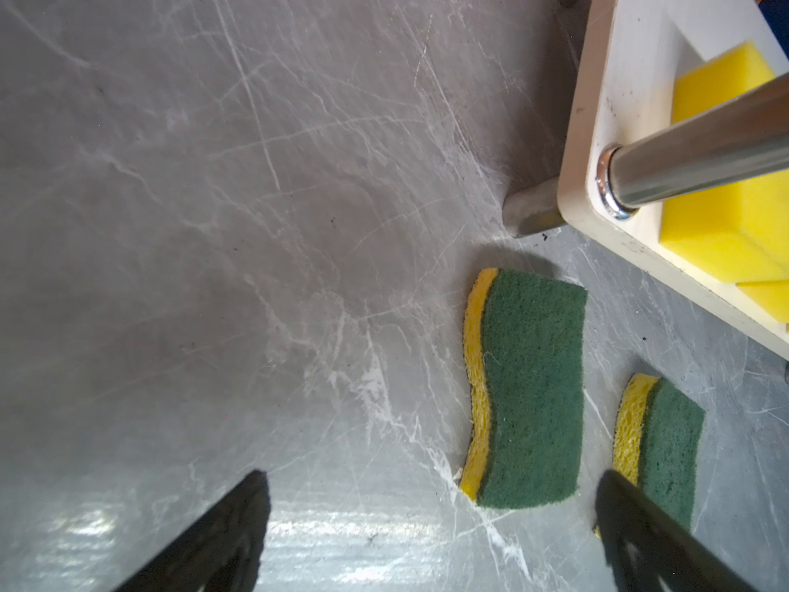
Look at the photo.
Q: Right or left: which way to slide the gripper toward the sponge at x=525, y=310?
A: Right
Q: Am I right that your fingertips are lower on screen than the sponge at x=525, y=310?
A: Yes
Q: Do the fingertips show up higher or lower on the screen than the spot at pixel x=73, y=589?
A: Higher
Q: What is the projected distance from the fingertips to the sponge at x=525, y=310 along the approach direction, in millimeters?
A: About 95 millimetres
